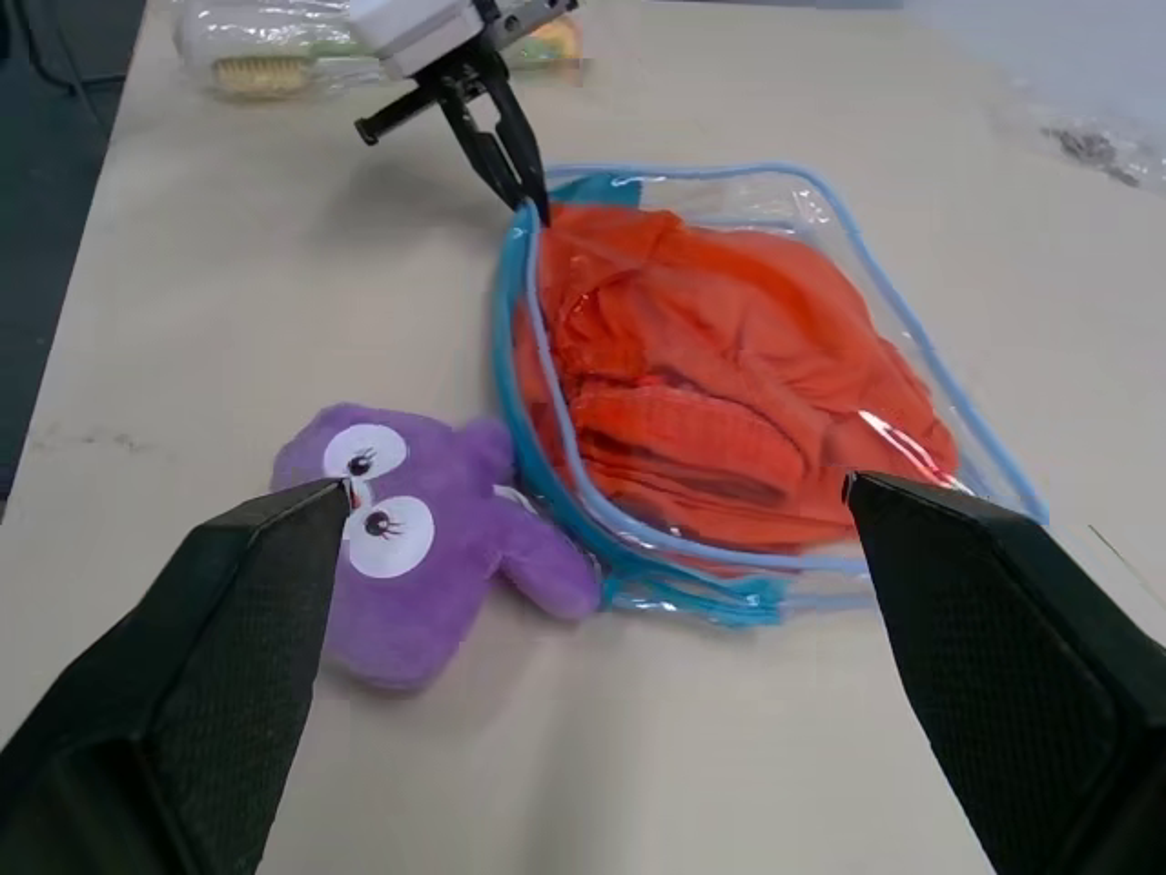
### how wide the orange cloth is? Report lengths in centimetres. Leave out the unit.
17.6

